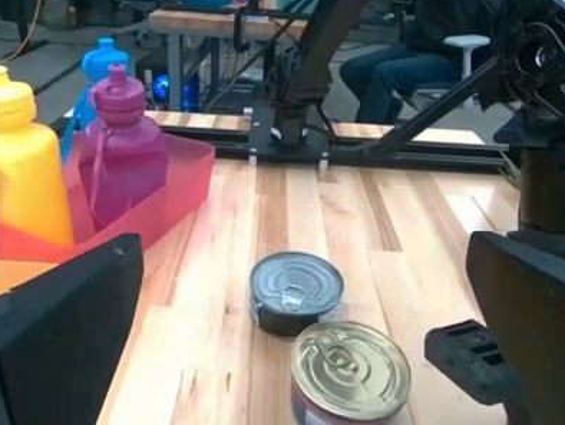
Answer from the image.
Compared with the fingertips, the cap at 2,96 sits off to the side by 238 mm left.
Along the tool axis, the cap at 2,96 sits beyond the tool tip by 290 mm.
